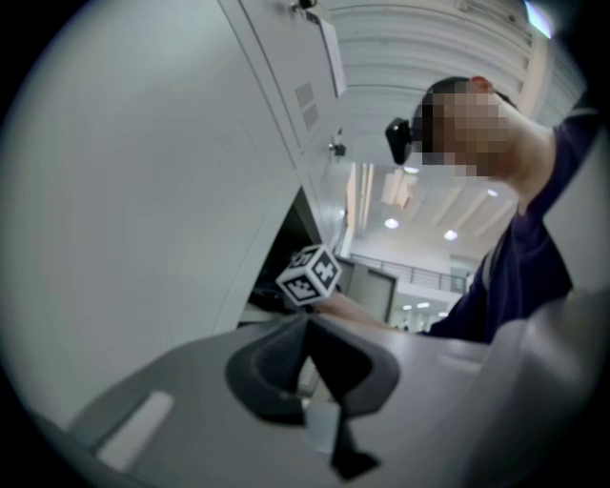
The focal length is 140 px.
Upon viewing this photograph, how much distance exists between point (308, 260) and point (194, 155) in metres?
0.196

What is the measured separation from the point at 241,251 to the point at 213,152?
0.285ft

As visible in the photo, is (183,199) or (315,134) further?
(315,134)

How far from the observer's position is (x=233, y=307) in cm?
13.0

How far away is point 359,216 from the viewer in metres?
5.202

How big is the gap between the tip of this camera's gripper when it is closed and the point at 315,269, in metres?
0.113

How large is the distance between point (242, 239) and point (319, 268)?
0.138m

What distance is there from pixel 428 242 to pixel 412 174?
2846mm

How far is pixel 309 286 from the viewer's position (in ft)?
0.724

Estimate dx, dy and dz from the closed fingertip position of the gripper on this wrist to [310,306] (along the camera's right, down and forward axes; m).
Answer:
(0.000, 0.071, 0.163)

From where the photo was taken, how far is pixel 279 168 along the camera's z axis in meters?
0.154

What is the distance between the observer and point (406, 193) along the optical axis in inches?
149.09

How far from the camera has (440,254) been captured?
13.983ft

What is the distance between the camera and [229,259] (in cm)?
11.7

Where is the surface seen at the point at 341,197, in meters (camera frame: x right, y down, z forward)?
(0.130, -0.170, 0.508)

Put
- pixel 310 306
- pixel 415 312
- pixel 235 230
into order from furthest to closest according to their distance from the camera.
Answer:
1. pixel 415 312
2. pixel 310 306
3. pixel 235 230

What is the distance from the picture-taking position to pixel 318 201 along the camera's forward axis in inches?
11.50

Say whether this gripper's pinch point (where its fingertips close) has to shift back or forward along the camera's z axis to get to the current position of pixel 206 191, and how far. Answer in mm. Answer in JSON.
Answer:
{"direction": "back", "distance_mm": 25}

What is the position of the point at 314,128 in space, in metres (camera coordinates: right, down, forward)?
(0.013, -0.197, 0.205)

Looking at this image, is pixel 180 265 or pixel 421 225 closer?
pixel 180 265

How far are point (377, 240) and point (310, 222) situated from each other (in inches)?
229.95

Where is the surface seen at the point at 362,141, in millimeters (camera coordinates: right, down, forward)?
(578, -1056, 1241)

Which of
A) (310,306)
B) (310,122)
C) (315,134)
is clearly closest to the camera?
(310,122)

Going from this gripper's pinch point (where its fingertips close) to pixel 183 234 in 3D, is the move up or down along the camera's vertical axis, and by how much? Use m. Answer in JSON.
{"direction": "up", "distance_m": 0.059}

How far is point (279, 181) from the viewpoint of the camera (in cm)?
16.0

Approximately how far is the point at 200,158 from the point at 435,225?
6569 mm

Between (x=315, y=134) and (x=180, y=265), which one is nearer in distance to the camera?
(x=180, y=265)
